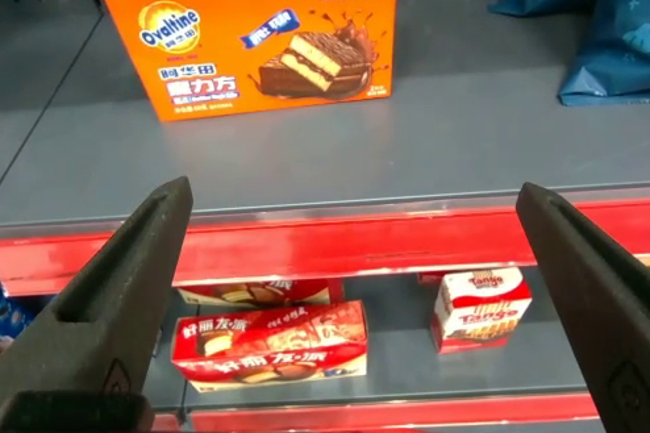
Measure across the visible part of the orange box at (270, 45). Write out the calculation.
Physical size ≈ 17.6 cm
Opposite edges: (125, 45), (392, 45)
Size in the image = 392 − 125 = 267 px
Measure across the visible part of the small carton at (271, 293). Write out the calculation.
Physical size ≈ 24.8 cm
Opposite edges: (185, 299), (342, 289)
Size in the image = √((342 − 185)² + (299 − 289)²) = 157 px
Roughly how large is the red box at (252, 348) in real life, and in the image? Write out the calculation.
Physical size ≈ 23.9 cm
Opposite edges: (172, 357), (366, 337)
Size in the image = √((366 − 172)² + (357 − 337)²) = 195 px
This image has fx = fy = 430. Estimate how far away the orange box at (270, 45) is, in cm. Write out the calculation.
Depth = focal length × physical size / size in the image = 430 × 17.6 / 267 = 28.3 cm
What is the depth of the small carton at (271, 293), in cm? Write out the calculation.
Depth = focal length × physical size / size in the image = 430 × 24.8 / 157 = 67.9 cm
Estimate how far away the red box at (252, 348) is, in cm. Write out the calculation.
Depth = focal length × physical size / size in the image = 430 × 23.9 / 195 = 52.7 cm
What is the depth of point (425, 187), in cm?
26.7
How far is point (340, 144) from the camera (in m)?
0.298
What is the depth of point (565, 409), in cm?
59.5
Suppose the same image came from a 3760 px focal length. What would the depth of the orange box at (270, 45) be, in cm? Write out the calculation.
Depth = focal length × physical size / size in the image = 3760 × 17.6 / 267 = 247.9 cm
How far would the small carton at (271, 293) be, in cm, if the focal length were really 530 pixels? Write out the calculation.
Depth = focal length × physical size / size in the image = 530 × 24.8 / 157 = 83.7 cm
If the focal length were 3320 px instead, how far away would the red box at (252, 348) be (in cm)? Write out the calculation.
Depth = focal length × physical size / size in the image = 3320 × 23.9 / 195 = 406.9 cm
